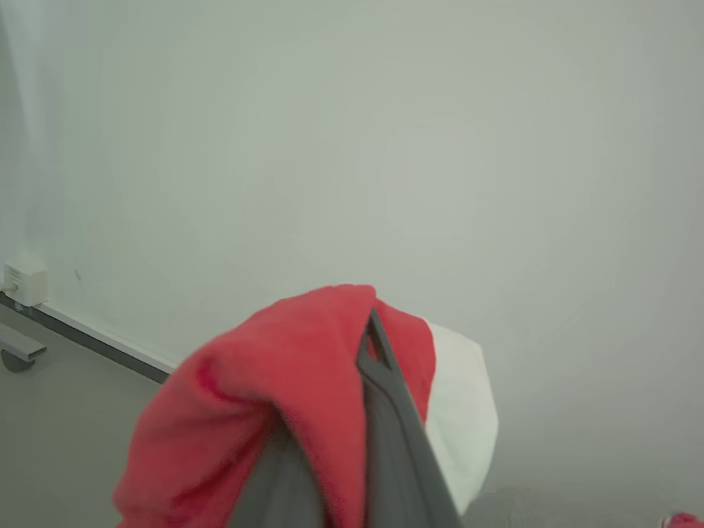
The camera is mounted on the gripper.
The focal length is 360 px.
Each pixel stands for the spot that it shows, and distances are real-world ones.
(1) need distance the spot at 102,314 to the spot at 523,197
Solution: It's about 91.2 cm.
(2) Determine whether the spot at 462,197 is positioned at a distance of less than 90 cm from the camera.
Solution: yes
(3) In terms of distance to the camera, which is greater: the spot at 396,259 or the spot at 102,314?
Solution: The spot at 102,314 is farther.
